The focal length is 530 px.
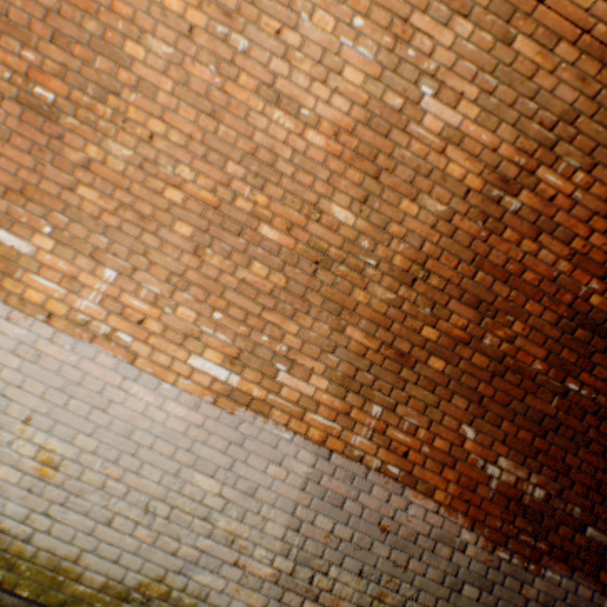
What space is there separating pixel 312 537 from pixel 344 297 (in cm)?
180

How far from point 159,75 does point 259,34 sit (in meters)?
0.76

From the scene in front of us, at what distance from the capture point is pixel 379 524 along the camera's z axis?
3.74 meters

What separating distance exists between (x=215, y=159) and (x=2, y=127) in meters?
1.49

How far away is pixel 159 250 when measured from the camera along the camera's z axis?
4.04 meters

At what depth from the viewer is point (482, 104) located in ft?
12.2

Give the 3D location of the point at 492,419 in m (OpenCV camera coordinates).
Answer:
(1.53, 0.95, 4.15)

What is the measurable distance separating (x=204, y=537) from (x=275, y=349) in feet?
4.68

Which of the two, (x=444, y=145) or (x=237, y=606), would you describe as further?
(x=444, y=145)

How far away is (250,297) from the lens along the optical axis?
4066 millimetres

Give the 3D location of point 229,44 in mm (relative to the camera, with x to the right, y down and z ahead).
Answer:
(-486, -1706, 3893)

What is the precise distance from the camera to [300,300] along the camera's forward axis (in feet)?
13.5

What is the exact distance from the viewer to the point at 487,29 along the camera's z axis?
11.3 ft

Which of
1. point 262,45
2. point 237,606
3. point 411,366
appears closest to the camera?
point 237,606

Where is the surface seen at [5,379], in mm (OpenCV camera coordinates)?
(-1955, 523, 3568)

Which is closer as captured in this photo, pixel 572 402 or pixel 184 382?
pixel 184 382

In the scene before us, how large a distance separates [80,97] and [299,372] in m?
2.48

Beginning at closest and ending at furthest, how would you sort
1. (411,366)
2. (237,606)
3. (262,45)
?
(237,606) → (262,45) → (411,366)

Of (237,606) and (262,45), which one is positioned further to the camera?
(262,45)

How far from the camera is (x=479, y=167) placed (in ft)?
12.8

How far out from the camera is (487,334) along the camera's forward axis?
4191mm

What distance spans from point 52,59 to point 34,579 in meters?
3.48

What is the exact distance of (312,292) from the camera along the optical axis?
413 centimetres
